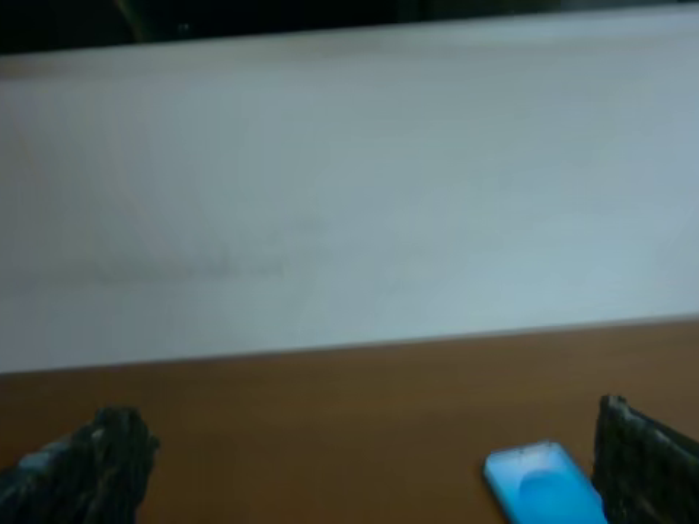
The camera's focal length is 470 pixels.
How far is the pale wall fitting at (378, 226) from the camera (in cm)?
57.0
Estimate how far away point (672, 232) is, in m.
0.600
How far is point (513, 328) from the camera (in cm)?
64.0
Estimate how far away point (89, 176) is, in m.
0.541
